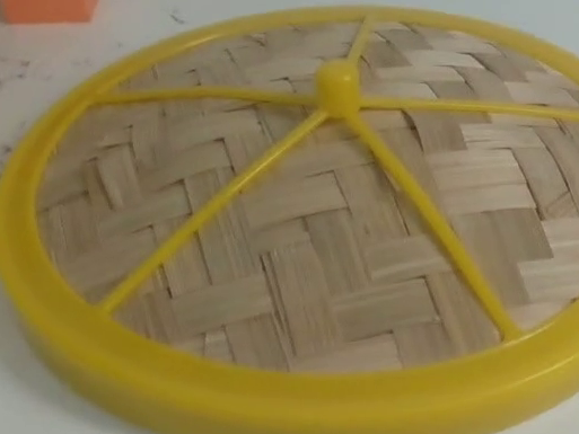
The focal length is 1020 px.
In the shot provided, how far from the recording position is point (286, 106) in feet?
1.129

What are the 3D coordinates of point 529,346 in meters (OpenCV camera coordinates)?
(0.065, 0.035, 0.270)

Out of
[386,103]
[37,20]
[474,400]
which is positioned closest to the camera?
[474,400]

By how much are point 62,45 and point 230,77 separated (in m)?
0.120

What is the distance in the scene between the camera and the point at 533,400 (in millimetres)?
269

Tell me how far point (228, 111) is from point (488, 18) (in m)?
0.153

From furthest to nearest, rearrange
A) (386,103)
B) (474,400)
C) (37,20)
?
1. (37,20)
2. (386,103)
3. (474,400)

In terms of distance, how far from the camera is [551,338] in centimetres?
27.1

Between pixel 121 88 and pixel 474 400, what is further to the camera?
pixel 121 88

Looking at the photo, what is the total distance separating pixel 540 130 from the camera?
1.093ft

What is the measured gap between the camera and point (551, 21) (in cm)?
43.8

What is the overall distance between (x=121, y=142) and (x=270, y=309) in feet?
0.311

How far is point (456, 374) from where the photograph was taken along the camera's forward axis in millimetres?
265

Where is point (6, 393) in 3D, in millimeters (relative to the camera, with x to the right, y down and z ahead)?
(-82, 52, 304)

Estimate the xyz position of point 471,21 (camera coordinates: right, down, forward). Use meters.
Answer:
(0.073, -0.078, 0.410)

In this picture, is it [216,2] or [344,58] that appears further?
[216,2]

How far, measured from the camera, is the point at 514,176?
0.315 meters

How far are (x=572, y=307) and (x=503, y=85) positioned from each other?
10.5 centimetres

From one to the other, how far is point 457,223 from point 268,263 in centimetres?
5.7

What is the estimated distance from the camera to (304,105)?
0.342 m

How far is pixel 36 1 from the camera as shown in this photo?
468 millimetres

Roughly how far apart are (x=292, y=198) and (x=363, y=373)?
0.067 metres
